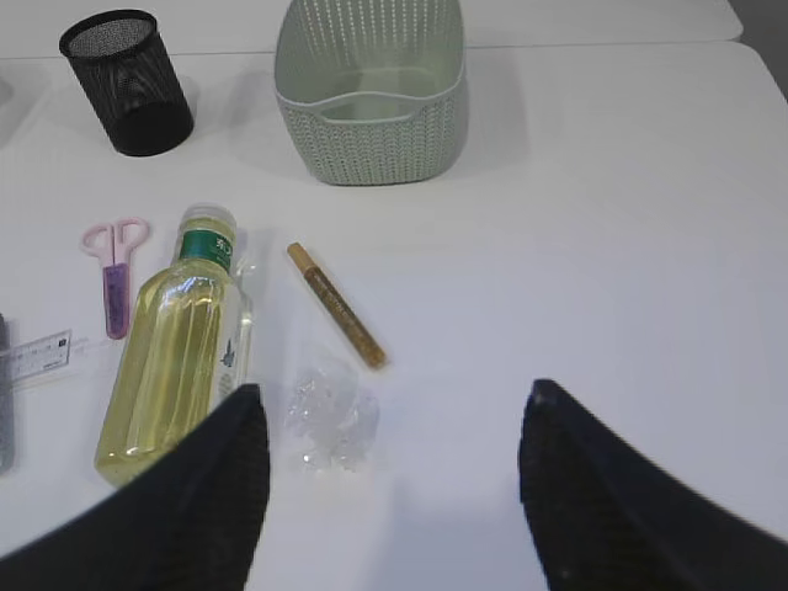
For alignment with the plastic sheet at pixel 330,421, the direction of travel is left.
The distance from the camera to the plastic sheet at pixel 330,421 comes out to 38.0 cm.
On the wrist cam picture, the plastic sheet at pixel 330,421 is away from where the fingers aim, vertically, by 16.9 cm down.
